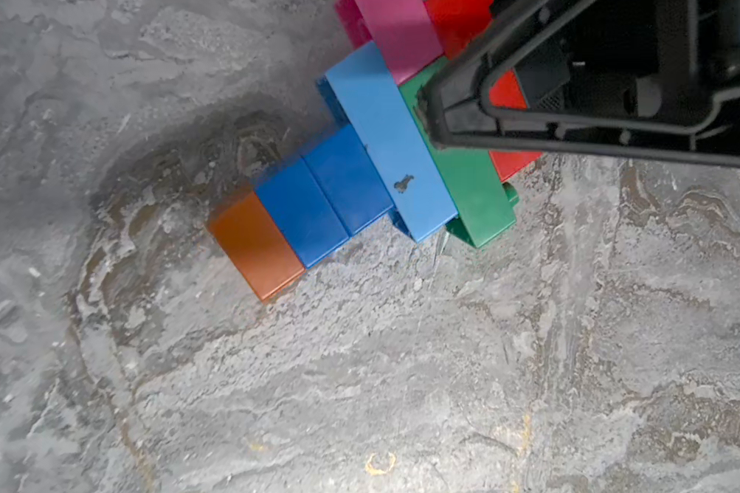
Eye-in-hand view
In this image, the depth of the small blue brick at 290,192 is roughly 17 centimetres.
The estimated width of the small blue brick at 290,192 is 2 centimetres.
